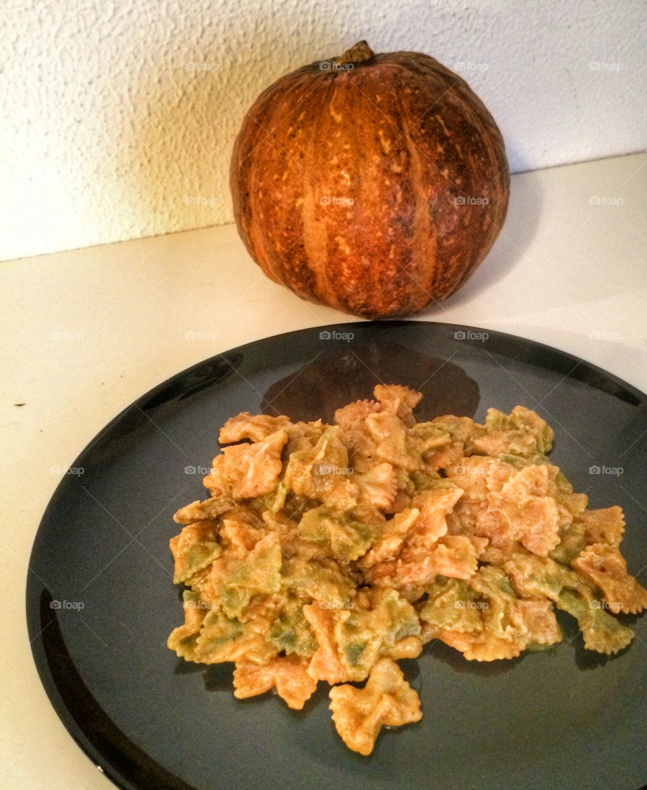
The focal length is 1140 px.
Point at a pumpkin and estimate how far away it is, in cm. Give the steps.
Position in the image: (370, 181)
Opposite edges: (230, 178), (508, 186)
Size in pixels = sqrt((508 - 230)**2 + (186 - 178)**2) = 278 px
True size ~ 15.5 cm
Distance from the camera = focal length * true size / size in pixels = 1140 * 15.5 / 278 = 63.6 cm
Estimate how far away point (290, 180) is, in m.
0.630
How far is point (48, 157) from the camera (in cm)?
72.9
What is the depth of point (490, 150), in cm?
64.8
